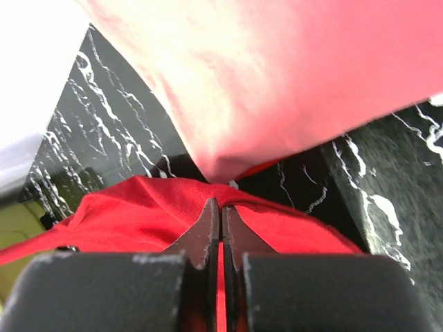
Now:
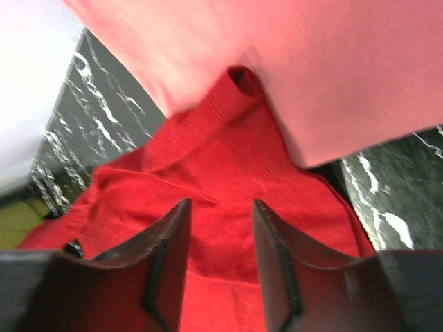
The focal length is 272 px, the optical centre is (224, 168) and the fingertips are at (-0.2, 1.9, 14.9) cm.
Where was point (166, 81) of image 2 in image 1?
[166, 74]
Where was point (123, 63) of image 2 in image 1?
[125, 57]
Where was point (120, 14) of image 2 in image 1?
[124, 10]
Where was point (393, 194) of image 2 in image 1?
[380, 176]
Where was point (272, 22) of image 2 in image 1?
[265, 13]
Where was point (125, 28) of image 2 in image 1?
[128, 23]
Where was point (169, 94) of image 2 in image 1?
[169, 86]
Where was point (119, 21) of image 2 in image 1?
[122, 17]
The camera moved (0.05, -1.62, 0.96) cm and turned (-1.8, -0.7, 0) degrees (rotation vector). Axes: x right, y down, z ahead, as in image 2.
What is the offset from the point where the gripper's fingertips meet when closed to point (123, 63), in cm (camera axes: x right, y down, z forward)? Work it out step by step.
In image 1: (125, 57)
Lens distortion: small
With the camera's turn undone = (125, 57) rotated by (1.8, 0.7, 0) degrees = (127, 47)
Shift in y = 47 - 63 = -16 px
Pixels from centre = 47 - 168 = -121 px
Depth = (focal length × move down - pixels from centre × move ahead) / shift = (272 × (-1.62) - (-121) × 0.96) / (-16) = (-440.64 - (-116.16)) / (-16) = -324.48 / (-16) = 20.3 cm
Right of the camera ≈ -7.6 cm
Down from the camera ≈ -8.0 cm
From the fingertips = (right, down, depth) - fingertips = (-7.6, -8.0, 20.3) - (-0.2, 1.9, 14.9) = (-7.4, -9.9, 5.4) cm
Between the fingers? no
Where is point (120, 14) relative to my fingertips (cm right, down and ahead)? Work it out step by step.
In image 1: (124, 10)
Lens distortion: small
With the camera's turn undone = (124, 10) rotated by (1.8, 0.7, 0) degrees = (126, -1)
Shift in y = -1 - 14 = -15 px
Pixels from centre = -1 - 168 = -169 px
Depth = (focal length × move down - pixels from centre × move ahead) / shift = (272 × (-1.62) - (-169) × 0.96) / (-15) = (-440.64 - (-162.24)) / (-15) = -278.4 / (-15) = 18.6 cm
Right of the camera ≈ -7.2 cm
Down from the camera ≈ -10.7 cm
From the fingertips = (right, down, depth) - fingertips = (-7.2, -10.7, 18.6) - (-0.2, 1.9, 14.9) = (-7.0, -12.6, 3.7) cm
Between the fingers? no
